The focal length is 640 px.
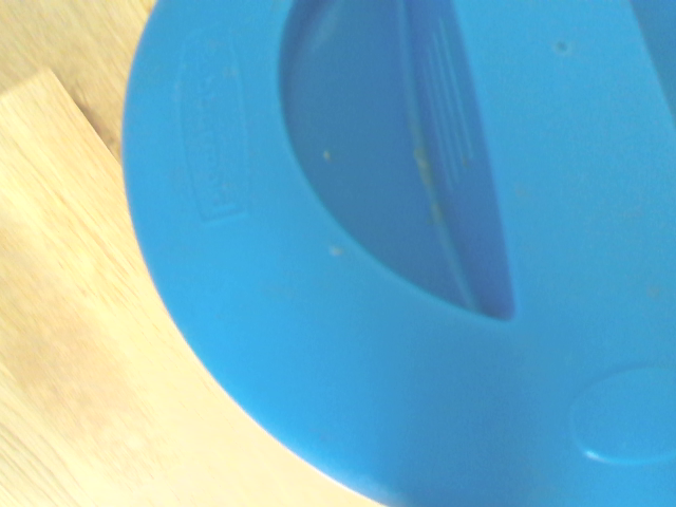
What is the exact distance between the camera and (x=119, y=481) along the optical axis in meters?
0.353

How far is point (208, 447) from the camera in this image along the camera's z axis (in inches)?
13.98

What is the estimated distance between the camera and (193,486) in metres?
0.361

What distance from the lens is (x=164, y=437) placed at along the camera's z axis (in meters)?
0.349

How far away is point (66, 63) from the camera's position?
27.5cm

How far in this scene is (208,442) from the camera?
35.4cm

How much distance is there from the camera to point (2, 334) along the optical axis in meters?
0.311

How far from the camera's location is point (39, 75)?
0.274 metres
